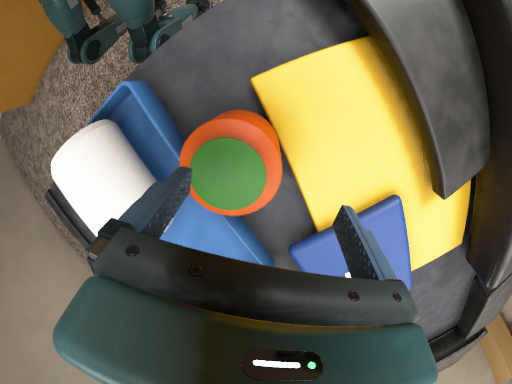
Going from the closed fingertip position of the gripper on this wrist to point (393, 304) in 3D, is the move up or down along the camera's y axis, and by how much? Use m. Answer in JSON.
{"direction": "down", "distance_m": 0.035}

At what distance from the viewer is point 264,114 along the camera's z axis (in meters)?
0.24

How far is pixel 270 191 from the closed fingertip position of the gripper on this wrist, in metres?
0.04

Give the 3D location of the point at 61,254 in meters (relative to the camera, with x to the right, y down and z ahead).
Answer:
(-1.862, 0.598, 1.390)

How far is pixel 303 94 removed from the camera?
21.3 centimetres

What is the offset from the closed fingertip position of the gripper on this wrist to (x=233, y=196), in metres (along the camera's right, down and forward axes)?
(-0.027, -0.001, 0.034)

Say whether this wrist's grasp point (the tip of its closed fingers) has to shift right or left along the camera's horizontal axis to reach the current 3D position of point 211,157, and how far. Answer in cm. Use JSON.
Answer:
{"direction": "left", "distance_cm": 4.4}

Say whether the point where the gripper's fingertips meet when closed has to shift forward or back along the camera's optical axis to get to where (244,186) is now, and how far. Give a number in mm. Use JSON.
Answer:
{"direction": "forward", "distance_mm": 28}

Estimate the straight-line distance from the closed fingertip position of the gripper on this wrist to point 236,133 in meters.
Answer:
0.06

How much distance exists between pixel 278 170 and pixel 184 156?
8.5cm

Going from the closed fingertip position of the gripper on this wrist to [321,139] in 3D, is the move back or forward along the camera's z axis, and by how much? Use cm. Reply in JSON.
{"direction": "forward", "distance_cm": 8.3}

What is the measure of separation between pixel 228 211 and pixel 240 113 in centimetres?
9.8

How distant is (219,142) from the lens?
0.17 metres

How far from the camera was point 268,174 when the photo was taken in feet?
0.61

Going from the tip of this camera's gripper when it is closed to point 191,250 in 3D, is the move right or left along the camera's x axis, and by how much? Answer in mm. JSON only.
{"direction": "left", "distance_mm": 28}

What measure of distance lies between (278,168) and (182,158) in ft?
0.29

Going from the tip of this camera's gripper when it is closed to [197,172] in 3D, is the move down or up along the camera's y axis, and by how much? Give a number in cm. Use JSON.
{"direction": "up", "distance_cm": 2.1}

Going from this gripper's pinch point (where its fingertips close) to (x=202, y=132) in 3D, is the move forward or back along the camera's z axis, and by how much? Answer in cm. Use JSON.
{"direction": "forward", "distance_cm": 2.1}

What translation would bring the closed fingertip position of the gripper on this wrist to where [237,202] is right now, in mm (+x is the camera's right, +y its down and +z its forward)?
(-24, 5, 37)

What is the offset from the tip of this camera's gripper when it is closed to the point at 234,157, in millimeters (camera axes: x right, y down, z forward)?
(-25, -32, 17)
